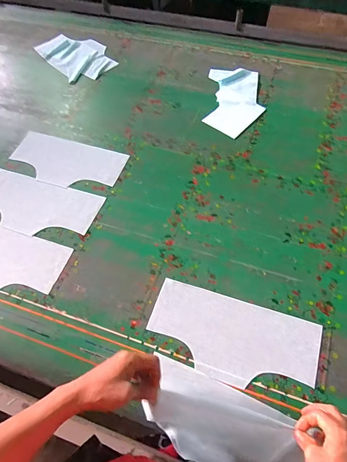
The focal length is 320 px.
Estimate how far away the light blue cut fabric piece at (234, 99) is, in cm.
94.9
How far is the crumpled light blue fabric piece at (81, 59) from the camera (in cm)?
111.0
